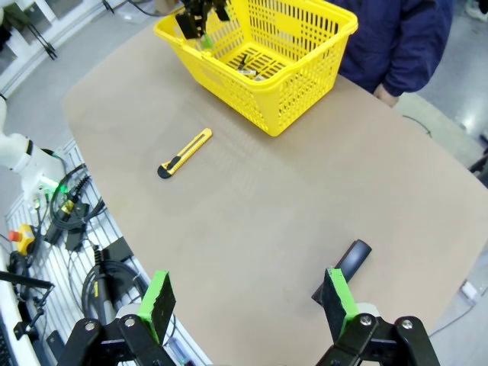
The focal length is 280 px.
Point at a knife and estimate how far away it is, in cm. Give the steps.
Position in the image: (184, 152)
Endpoints: (159, 176), (212, 132)
Span in the image = sqrt((212 - 159)**2 + (176 - 132)**2) = 69 px
Physical span ~ 14.4 cm
Distance = focal length * physical span / span in the image = 280 * 14.4 / 69 = 58.4 cm
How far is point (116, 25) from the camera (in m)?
2.721
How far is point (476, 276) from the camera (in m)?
1.065
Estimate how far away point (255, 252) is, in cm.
46.7
